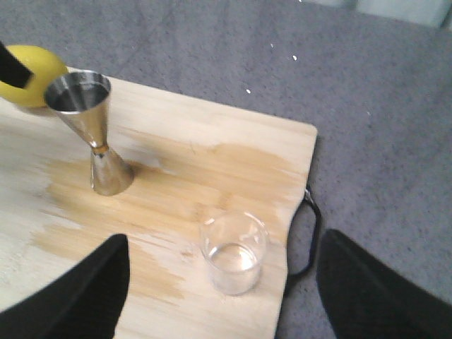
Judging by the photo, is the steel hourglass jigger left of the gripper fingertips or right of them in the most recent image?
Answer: left
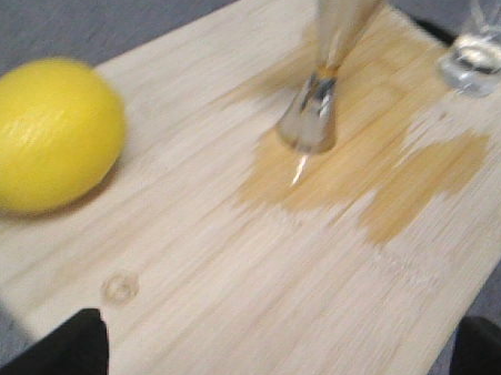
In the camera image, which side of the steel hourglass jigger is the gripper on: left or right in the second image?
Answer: left
